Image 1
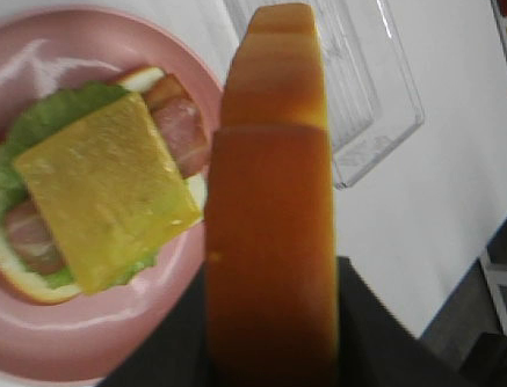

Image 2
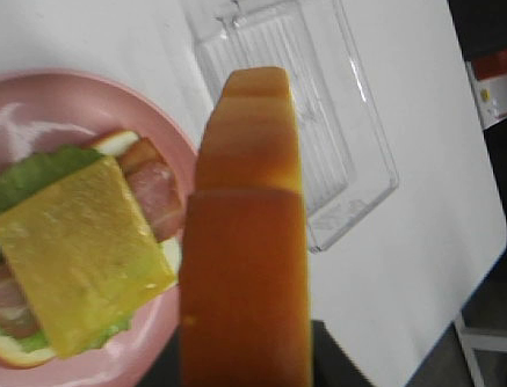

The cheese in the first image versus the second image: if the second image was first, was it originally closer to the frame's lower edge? yes
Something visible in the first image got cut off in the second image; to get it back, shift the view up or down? down
